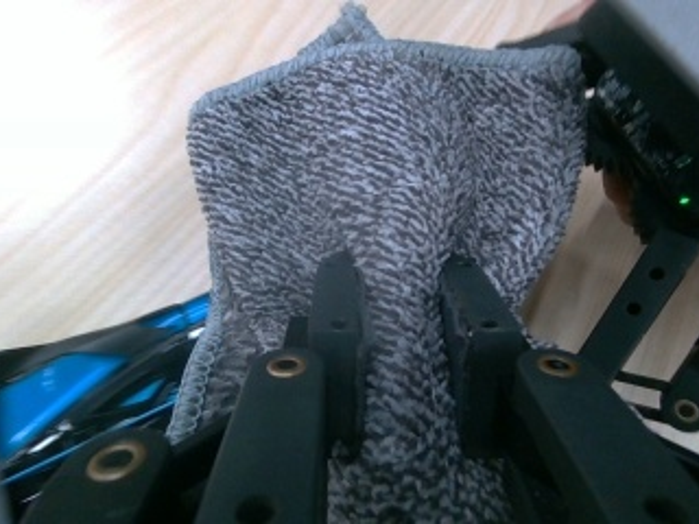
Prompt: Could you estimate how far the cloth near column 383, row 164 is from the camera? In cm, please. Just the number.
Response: 8.8

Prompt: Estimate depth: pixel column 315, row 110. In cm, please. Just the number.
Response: 9.4

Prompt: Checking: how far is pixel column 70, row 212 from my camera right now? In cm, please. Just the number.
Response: 17.8

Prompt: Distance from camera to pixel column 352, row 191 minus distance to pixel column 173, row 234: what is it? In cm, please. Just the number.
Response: -8.9

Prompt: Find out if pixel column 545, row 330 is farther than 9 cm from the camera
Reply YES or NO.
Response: YES

